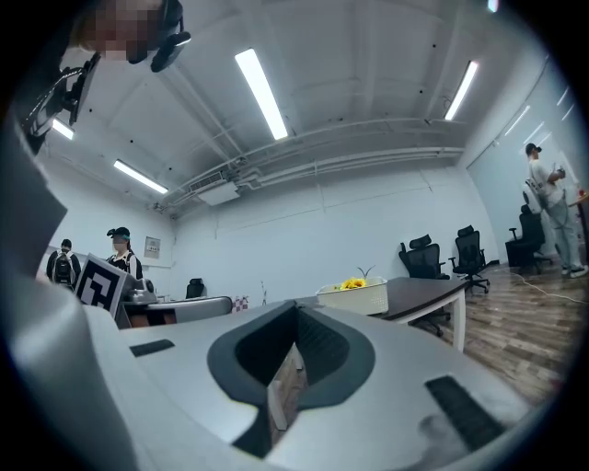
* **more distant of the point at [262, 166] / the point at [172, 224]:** point at [172, 224]
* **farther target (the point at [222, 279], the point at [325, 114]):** point at [222, 279]
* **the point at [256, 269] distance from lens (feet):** 8.6
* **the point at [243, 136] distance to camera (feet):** 7.5
